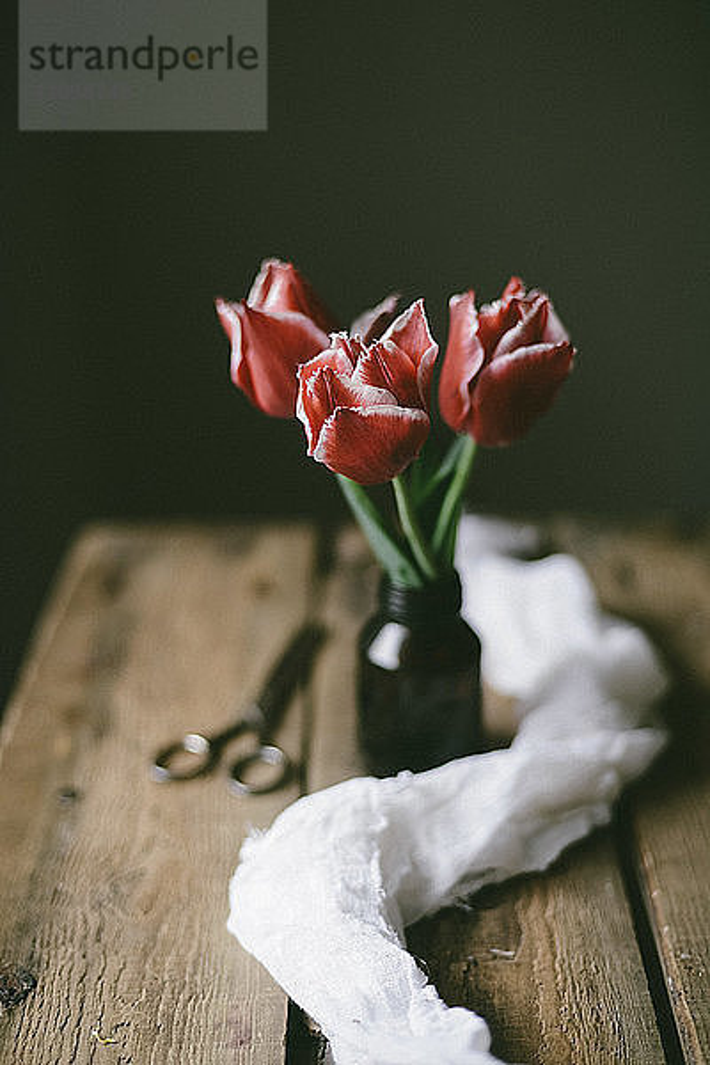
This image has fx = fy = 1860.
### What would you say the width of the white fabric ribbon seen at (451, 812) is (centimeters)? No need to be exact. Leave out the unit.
9

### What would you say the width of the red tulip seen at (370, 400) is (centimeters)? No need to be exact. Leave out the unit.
6

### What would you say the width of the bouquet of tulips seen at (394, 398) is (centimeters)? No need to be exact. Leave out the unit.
14

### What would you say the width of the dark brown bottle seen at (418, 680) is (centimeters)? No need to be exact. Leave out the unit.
6

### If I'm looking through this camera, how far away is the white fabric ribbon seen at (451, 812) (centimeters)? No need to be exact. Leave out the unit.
82

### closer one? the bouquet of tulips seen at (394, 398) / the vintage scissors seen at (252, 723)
bouquet of tulips

